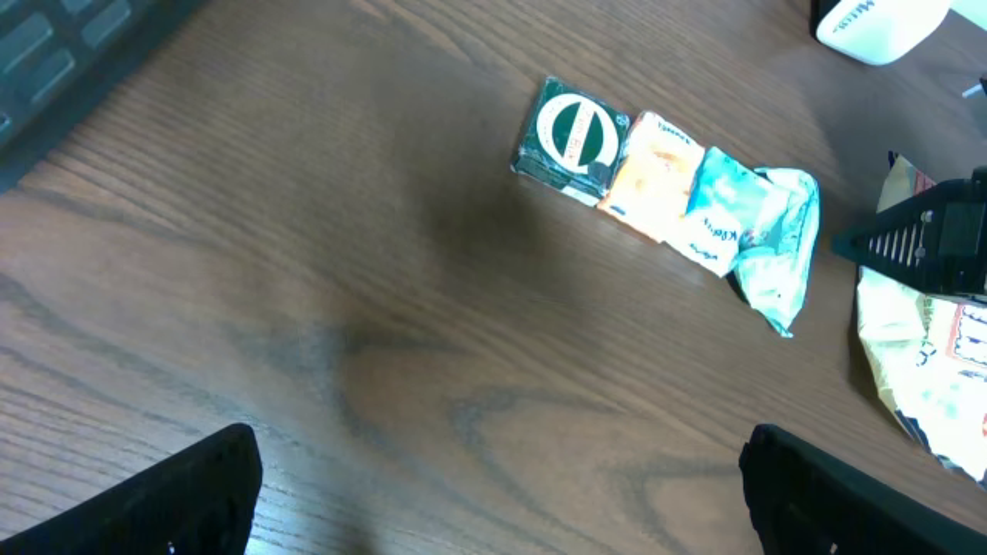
1. I need the width of the green pack at (571,145). [meters]
0.062
2. depth of the green pack at (571,145)
[meters]
0.310
